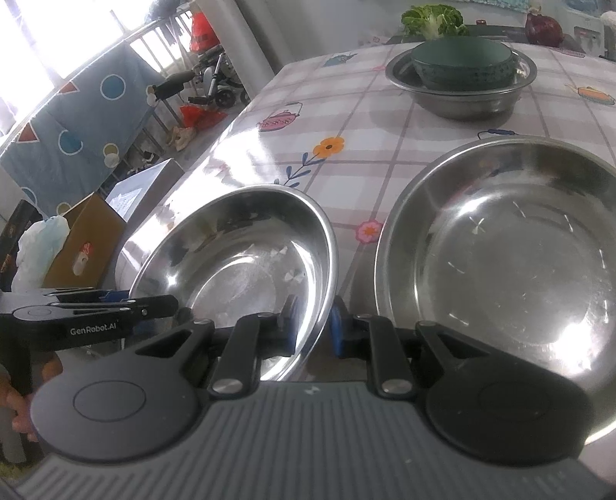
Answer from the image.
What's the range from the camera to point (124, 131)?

~72 in

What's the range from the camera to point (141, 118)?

~75 in

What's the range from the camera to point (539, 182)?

~6 in

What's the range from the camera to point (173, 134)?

~80 in

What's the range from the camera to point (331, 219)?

~9 in

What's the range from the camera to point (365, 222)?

~8 in

